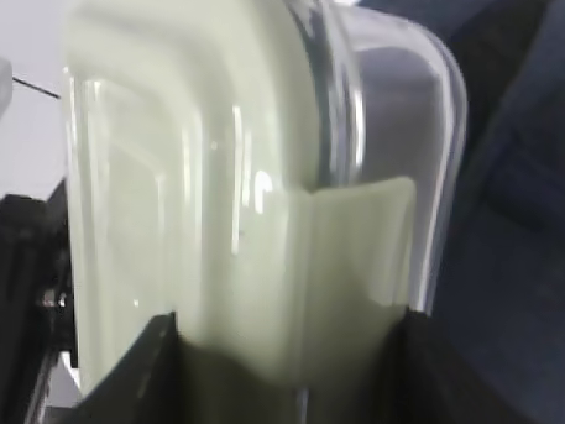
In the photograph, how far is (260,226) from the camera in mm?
89

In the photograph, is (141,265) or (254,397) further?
(141,265)

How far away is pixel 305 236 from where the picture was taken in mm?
86

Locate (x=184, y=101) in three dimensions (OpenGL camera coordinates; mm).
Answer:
(-15, 17, -96)

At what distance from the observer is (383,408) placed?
0.351 feet

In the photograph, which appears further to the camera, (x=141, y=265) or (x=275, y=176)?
(x=141, y=265)

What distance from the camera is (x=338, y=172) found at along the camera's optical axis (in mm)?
89

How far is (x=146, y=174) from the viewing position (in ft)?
0.382

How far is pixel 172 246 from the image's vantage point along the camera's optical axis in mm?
109

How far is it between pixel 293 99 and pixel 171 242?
1.50 inches

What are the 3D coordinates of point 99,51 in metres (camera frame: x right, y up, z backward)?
(-0.037, 0.032, -0.123)

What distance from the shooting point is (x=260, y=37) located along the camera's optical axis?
0.088 metres

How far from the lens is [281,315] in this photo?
9.0cm

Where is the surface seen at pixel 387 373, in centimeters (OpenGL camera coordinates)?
(1.8, -2.8, -10.4)

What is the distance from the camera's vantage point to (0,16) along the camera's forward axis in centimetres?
66.9

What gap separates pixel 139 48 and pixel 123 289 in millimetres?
54

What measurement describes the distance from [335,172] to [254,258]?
0.018m

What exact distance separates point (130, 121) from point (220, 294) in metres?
0.043

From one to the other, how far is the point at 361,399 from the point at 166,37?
7.0 cm
